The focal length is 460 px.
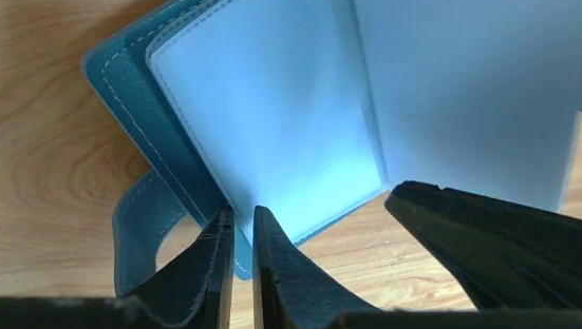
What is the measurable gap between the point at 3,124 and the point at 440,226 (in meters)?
0.11

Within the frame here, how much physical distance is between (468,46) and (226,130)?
77 millimetres

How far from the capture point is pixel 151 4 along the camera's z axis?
0.361ft

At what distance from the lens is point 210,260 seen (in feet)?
0.31

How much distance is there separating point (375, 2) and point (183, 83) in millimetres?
57

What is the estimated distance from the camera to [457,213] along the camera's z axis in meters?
0.12

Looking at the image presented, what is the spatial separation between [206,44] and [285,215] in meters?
0.07

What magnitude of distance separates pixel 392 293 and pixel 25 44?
195 millimetres

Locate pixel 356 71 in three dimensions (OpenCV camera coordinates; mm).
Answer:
(19, -28, 137)

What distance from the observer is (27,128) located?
109 mm

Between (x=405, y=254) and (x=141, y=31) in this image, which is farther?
(x=405, y=254)

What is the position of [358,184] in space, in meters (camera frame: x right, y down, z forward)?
(0.023, 0.007, 0.162)

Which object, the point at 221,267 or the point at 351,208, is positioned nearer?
the point at 221,267

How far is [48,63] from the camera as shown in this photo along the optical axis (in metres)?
0.10

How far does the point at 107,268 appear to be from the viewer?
0.14 meters

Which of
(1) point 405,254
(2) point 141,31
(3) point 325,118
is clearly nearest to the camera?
(2) point 141,31

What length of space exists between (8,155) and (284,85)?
0.07 meters

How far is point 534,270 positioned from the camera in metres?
0.10

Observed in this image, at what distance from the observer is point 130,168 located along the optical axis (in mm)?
129

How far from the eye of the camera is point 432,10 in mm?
130

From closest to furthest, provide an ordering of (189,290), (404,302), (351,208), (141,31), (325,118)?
(189,290) → (141,31) → (325,118) → (351,208) → (404,302)

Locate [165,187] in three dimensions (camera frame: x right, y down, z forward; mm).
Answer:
(-38, 7, 134)

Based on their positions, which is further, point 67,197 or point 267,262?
point 67,197
